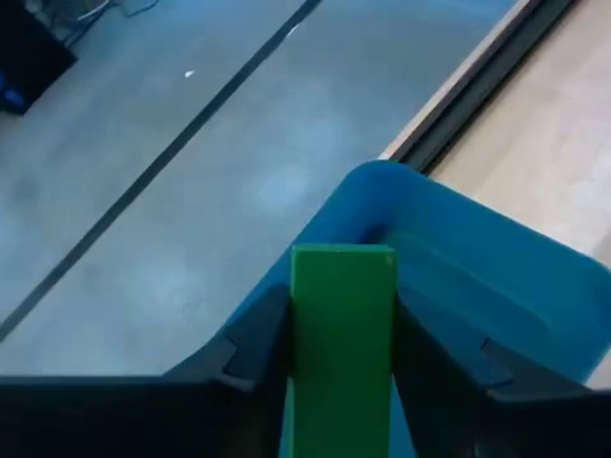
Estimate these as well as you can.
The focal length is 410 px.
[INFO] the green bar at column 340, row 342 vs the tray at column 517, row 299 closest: green bar
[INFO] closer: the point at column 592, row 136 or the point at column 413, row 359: point at column 413, row 359
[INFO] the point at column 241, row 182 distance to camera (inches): 56.2
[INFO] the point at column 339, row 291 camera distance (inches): 3.7
